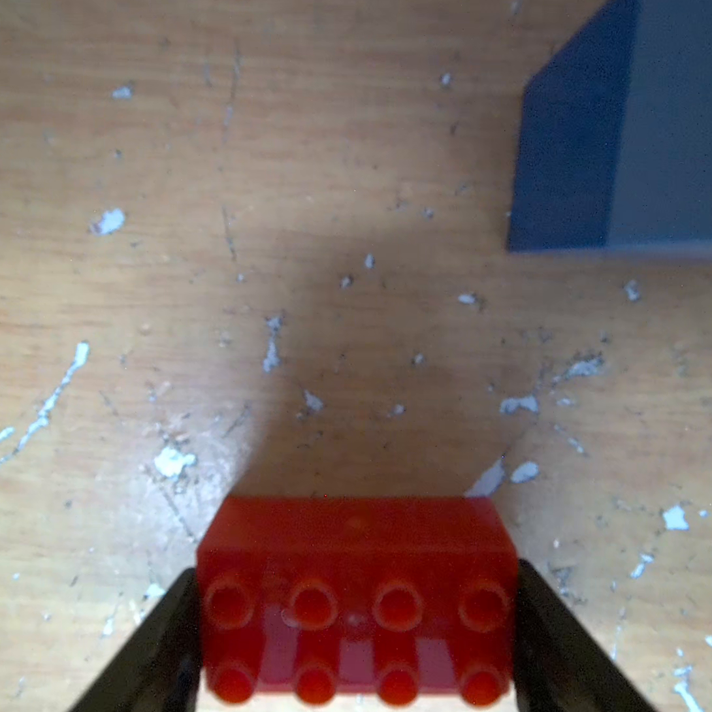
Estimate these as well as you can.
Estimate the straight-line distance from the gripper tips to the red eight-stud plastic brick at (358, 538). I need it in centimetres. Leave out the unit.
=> 1.9
